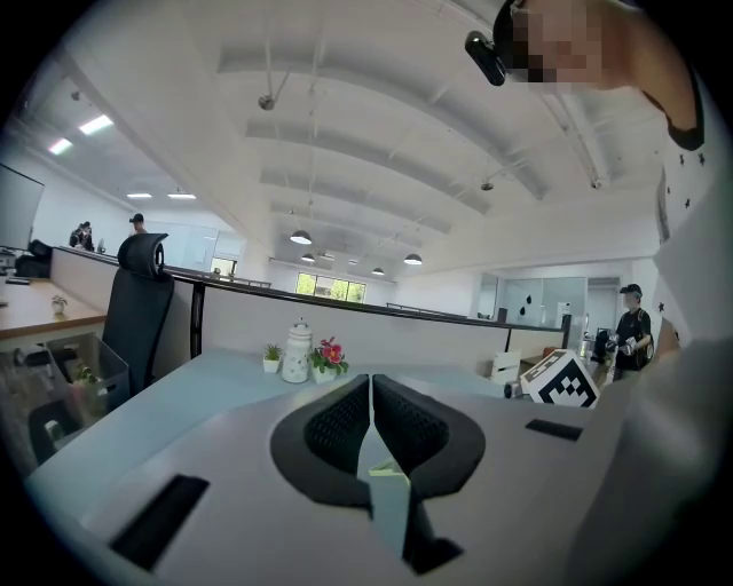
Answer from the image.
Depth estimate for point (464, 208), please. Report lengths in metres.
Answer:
3.77m.
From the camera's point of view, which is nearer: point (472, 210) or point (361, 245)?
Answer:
Point (472, 210).
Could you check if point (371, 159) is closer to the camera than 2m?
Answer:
No.
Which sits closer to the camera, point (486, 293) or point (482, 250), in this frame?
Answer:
Point (482, 250).
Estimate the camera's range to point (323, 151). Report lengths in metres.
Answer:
2.71m.
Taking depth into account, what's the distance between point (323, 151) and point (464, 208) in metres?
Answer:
3.48m.
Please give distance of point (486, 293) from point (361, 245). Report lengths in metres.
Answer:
4.44m.
